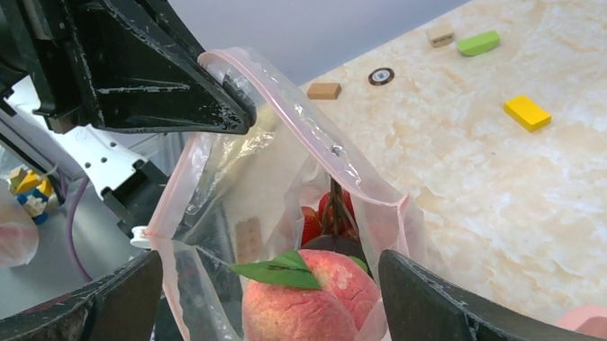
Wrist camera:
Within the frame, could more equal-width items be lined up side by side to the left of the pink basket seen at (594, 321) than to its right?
yes
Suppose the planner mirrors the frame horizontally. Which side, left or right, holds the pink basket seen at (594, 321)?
left
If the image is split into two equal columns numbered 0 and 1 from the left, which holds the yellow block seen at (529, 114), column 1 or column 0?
column 1
